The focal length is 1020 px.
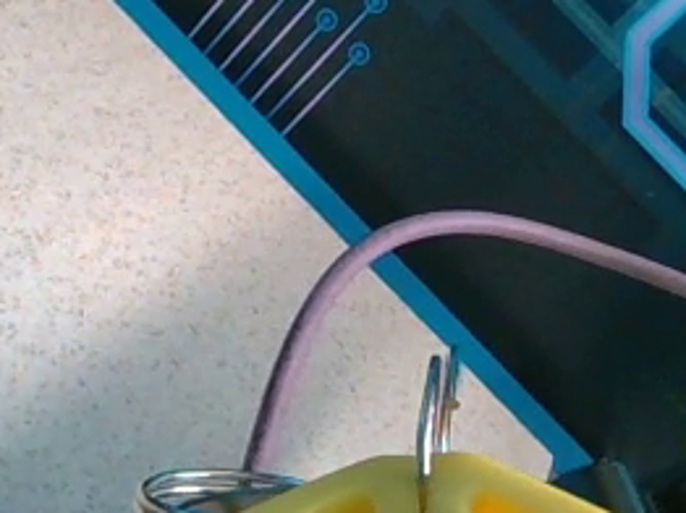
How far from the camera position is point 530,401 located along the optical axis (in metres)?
0.822

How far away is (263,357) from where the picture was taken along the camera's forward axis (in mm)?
620

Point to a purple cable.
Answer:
(619, 260)

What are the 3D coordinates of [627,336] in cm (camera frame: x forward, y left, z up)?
(78.1, -21.8, -6.1)

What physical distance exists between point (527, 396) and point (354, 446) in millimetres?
244

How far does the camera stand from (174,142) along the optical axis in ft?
2.298

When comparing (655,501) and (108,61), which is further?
(108,61)

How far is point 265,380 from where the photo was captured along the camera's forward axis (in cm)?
60.7

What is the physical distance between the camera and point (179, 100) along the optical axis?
0.737 metres

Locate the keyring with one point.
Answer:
(435,417)

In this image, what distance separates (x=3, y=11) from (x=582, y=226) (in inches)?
17.22

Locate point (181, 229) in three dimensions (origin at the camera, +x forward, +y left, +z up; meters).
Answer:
(0.646, 0.100, 0.018)

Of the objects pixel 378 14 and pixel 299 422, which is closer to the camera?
pixel 299 422

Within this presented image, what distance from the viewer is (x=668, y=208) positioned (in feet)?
2.424

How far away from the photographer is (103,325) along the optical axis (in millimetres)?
547

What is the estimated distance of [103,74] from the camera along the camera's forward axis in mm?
695

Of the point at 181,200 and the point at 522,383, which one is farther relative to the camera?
the point at 522,383

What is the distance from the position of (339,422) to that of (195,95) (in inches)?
10.84

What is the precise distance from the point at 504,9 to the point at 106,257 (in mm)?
343
